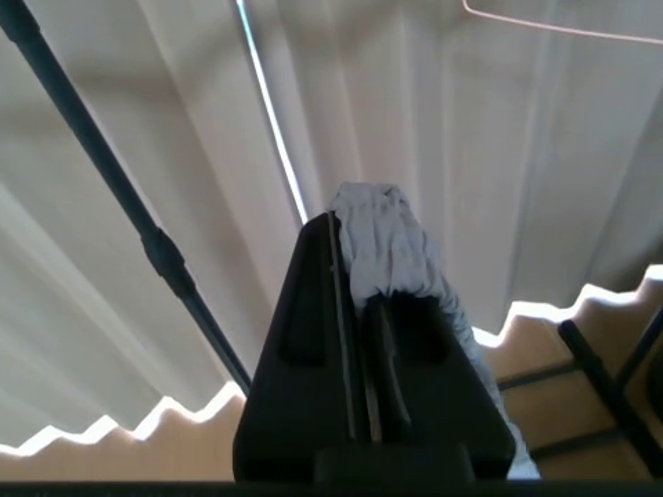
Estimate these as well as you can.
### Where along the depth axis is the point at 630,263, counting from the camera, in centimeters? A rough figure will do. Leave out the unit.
111

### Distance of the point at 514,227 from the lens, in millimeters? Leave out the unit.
924

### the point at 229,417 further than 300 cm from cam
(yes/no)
no

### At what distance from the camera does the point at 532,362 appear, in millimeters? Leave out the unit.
1160

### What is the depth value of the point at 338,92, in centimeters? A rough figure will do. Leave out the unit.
68

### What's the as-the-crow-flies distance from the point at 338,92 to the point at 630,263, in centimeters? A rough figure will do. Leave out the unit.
88

